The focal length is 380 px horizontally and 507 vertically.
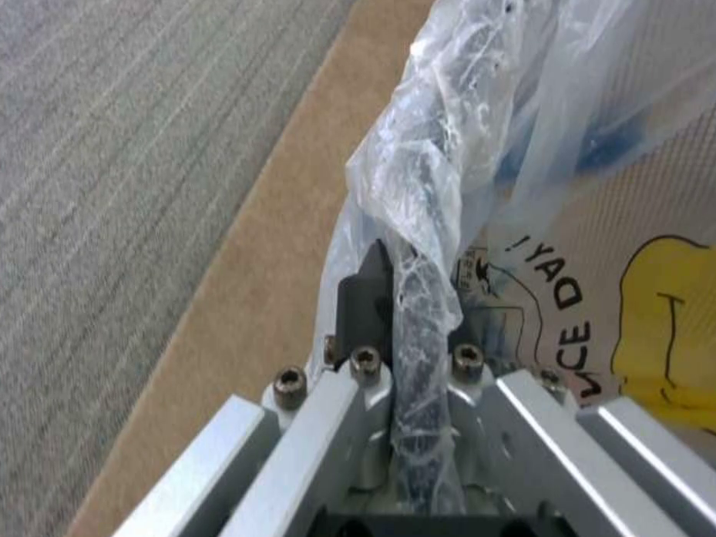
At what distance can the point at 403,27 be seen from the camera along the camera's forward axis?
0.847 meters

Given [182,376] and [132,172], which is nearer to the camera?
[182,376]

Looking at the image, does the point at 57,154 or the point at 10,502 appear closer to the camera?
the point at 10,502

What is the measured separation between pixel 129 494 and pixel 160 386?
0.307 ft

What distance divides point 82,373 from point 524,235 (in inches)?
19.84

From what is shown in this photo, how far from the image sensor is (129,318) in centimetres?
48.9

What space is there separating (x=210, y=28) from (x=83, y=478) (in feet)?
2.012

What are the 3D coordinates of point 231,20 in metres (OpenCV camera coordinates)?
(-0.251, -0.371, 0.748)

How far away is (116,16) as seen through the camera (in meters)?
0.694

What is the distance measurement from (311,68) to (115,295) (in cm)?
46.3

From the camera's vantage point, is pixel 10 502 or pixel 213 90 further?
pixel 213 90

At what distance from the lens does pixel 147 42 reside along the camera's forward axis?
2.239 ft

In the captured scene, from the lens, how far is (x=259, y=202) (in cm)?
59.3

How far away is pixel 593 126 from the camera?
185mm

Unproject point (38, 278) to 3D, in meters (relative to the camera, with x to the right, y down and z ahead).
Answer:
(-0.419, 0.010, 0.488)

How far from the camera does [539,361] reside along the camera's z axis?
0.848ft

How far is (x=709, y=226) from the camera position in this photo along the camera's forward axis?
6.87 inches

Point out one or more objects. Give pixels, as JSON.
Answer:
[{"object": "crinkled liner", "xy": [426, 223]}]
